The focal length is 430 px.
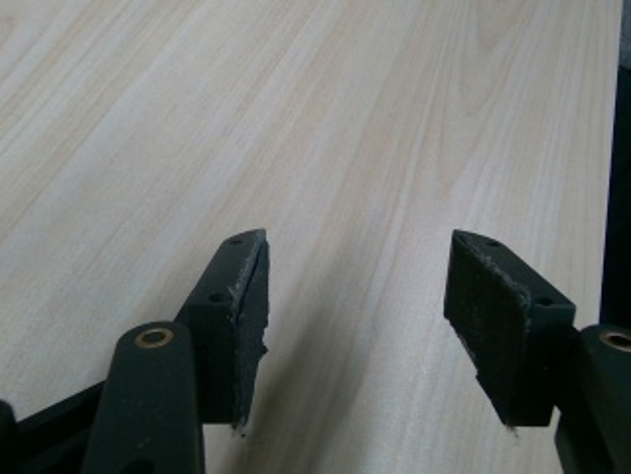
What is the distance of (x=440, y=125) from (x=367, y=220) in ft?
0.184

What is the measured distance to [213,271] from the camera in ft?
0.276

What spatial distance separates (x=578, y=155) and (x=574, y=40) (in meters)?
0.072

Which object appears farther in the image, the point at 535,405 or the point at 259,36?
the point at 259,36

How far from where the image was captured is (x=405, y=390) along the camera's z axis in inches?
5.12

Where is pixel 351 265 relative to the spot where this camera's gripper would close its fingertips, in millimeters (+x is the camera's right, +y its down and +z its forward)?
(1, 2, 29)

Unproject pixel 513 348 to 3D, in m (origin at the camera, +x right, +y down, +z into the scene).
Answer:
(0.033, 0.019, 0.070)

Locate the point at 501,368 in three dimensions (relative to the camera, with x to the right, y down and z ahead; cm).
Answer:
(3.3, 2.3, 7.4)

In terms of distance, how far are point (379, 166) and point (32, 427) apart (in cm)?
12.9

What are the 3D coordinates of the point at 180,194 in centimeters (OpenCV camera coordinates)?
(-4.4, -1.4, 13.9)

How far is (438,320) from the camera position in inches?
5.54

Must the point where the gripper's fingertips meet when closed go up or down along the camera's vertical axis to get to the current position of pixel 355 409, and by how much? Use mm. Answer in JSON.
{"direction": "down", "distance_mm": 43}

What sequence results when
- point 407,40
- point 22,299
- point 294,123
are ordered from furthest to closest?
point 407,40, point 294,123, point 22,299

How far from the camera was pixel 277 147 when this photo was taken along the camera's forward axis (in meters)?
0.154

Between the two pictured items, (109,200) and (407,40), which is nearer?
(109,200)

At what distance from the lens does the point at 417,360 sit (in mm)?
134

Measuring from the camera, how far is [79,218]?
130mm

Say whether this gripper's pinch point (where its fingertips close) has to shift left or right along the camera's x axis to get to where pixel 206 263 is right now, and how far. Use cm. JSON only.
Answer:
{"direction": "left", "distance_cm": 4.5}

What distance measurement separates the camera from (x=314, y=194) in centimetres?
14.9

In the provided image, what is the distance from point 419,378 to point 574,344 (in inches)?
2.87

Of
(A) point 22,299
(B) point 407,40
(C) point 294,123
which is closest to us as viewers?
(A) point 22,299

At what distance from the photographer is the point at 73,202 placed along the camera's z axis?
13.2cm

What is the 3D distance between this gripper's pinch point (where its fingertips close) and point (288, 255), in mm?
32

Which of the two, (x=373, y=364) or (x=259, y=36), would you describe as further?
(x=259, y=36)

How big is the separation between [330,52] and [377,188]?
0.064 m

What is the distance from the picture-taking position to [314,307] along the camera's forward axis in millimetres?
134

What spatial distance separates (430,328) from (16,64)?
0.164 meters
